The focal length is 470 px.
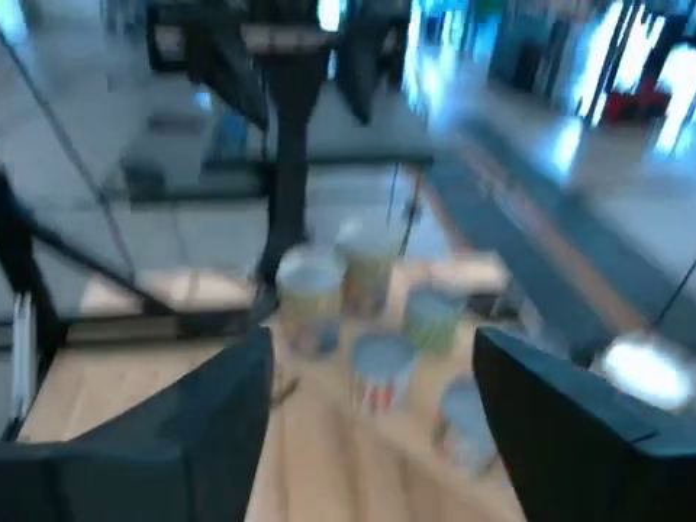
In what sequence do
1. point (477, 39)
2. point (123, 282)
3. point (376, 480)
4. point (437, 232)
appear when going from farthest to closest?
point (477, 39)
point (437, 232)
point (123, 282)
point (376, 480)

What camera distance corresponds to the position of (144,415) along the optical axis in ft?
0.214

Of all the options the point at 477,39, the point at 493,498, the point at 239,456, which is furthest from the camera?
the point at 477,39

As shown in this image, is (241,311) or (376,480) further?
(241,311)

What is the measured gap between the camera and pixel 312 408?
0.635 meters

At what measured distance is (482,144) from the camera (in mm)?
3640

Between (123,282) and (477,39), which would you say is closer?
(123,282)

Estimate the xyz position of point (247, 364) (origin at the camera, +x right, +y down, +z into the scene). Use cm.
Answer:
(-1.8, 1.9, 8.4)

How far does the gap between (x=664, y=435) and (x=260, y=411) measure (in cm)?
6.5

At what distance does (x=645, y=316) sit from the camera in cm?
209.5

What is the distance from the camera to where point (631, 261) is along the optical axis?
96.36 inches

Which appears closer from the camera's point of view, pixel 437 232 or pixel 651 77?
pixel 437 232

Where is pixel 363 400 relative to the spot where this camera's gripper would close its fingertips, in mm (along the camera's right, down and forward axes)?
(7, 118, 357)

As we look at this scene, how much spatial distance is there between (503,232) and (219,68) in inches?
97.31

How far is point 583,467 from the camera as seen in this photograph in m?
0.070

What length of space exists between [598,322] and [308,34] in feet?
6.803

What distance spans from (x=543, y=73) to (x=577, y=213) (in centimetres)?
235.9

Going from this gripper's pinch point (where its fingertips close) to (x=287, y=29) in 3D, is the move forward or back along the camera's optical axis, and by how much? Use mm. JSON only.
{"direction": "forward", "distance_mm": 210}

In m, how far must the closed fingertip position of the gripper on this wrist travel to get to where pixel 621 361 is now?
0.366

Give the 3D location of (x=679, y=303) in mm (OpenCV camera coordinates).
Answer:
(1513, 196, 2196)

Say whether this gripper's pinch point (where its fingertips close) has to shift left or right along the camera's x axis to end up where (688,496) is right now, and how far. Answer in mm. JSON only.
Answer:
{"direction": "right", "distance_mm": 30}

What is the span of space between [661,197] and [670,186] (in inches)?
9.27

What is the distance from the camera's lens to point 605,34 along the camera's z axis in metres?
4.167

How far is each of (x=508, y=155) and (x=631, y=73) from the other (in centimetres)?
168.8

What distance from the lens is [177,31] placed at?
0.926 ft

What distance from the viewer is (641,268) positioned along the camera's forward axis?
7.890 feet

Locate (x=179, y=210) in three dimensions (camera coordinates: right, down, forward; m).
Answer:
(-0.385, -0.113, 1.068)
